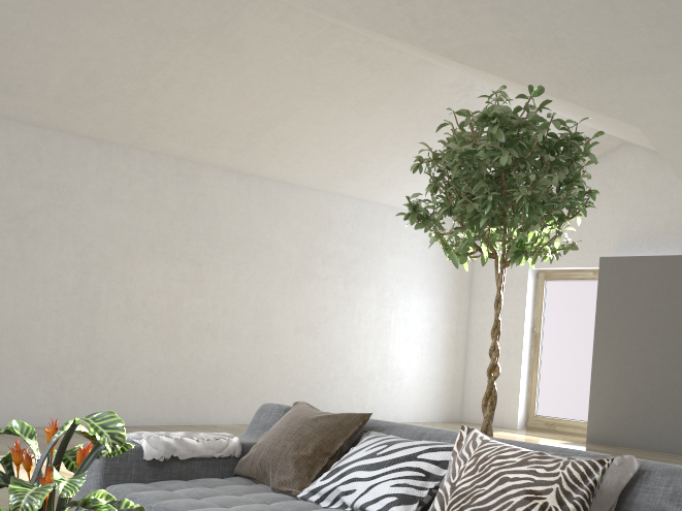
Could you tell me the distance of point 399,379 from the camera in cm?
1184

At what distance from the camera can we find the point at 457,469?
2.64 metres

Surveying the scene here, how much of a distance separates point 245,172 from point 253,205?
1.20ft

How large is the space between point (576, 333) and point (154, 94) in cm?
611

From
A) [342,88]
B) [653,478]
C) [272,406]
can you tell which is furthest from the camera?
[342,88]

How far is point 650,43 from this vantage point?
6.11 meters

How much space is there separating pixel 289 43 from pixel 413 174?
3.22 metres

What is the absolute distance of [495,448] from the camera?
262 centimetres

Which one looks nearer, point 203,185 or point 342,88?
point 342,88

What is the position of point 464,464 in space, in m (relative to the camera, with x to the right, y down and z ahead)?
(0.36, 0.61, 2.63)

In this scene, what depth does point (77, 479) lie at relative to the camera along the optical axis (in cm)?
164

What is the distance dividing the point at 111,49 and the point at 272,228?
3.15 metres

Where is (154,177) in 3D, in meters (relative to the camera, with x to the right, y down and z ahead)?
(-1.87, -0.77, 9.57)

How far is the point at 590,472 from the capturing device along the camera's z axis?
7.91ft

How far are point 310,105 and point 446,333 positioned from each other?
14.5ft

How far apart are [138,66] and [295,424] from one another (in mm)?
5461

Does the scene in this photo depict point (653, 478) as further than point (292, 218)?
No

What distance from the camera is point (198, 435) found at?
3.65m

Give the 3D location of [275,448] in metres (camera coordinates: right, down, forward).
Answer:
(-0.25, 0.73, 3.43)

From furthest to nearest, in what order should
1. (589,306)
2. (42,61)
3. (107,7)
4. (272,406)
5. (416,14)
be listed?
(589,306) → (42,61) → (107,7) → (416,14) → (272,406)

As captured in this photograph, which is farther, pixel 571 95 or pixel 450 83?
pixel 450 83

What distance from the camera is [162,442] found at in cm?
343

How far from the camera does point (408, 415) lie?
11.9 meters
